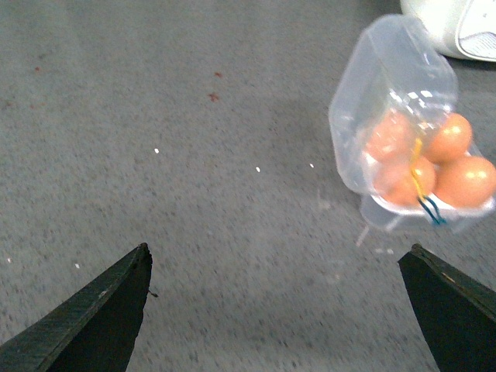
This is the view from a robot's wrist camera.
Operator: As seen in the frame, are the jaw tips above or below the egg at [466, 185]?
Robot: Below
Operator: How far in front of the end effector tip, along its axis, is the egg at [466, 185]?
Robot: 11.7cm
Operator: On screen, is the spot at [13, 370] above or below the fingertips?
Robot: Below
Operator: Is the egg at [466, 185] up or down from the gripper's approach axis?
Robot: Down
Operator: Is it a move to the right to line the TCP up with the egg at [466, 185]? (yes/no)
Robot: Yes
